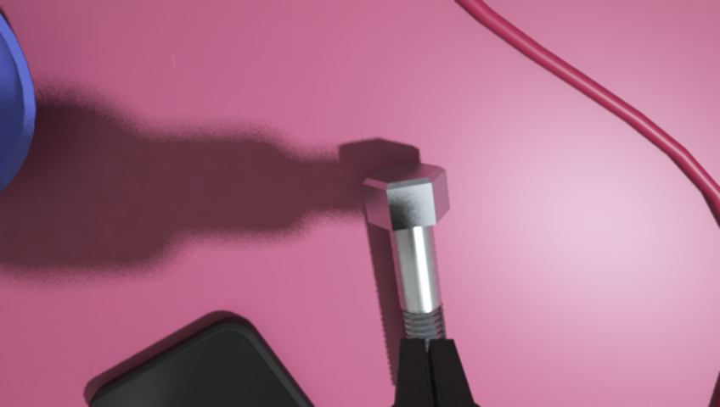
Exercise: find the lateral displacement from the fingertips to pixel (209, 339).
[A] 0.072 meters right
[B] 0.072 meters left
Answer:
B
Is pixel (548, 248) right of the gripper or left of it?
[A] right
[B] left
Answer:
A
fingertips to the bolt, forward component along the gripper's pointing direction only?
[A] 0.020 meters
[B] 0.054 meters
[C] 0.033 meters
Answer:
B
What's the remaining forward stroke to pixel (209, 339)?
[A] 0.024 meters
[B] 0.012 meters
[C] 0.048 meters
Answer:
C
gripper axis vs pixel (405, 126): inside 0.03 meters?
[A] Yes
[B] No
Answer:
A
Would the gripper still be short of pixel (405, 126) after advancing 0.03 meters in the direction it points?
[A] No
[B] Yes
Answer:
B
